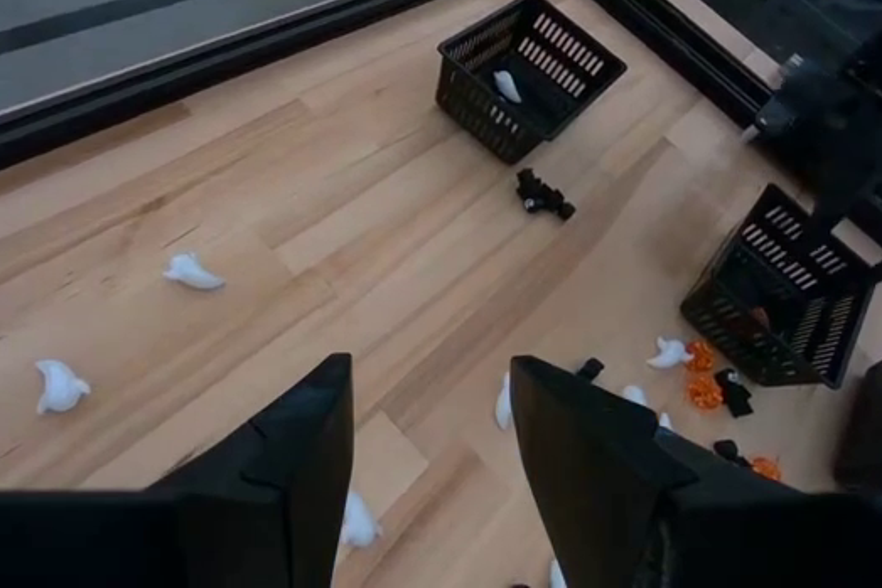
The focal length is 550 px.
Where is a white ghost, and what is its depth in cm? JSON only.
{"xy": [64, 388], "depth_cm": 26.8}
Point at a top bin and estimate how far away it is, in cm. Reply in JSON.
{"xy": [527, 41], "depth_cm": 50.9}
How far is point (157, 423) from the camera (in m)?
0.281
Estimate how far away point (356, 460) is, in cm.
30.3
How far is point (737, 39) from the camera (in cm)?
67.4
